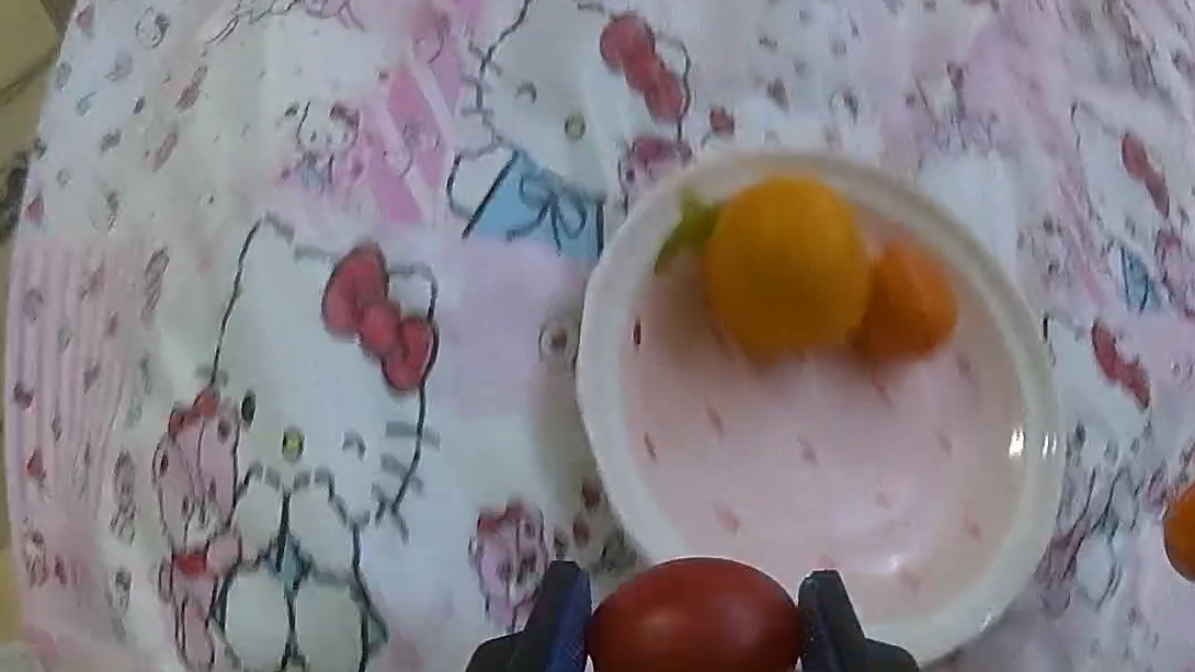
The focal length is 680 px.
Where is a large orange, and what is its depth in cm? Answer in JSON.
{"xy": [787, 264], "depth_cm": 20.6}
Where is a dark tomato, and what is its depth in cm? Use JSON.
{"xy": [696, 640], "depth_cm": 10.8}
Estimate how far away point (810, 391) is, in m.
0.256
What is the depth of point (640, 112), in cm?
25.5
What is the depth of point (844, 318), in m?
0.222
